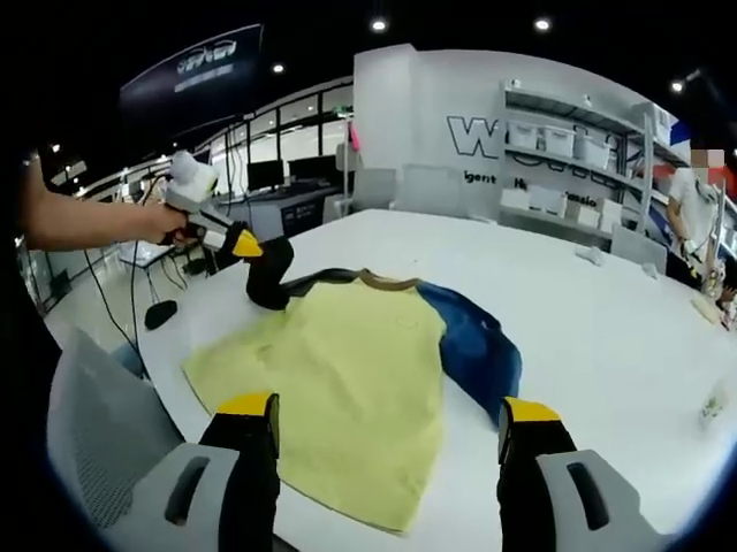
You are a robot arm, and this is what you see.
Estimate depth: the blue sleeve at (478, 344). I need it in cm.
That's 32.0 centimetres.

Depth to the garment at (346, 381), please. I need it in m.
0.278 metres.

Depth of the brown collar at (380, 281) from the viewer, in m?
Estimated at 0.493 metres.

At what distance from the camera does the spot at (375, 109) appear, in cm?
Depth: 222.6 centimetres.

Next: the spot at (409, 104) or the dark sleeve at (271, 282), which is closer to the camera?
The dark sleeve at (271, 282) is in front.

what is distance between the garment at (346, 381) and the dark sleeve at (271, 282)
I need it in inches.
Just about 8.8 inches.

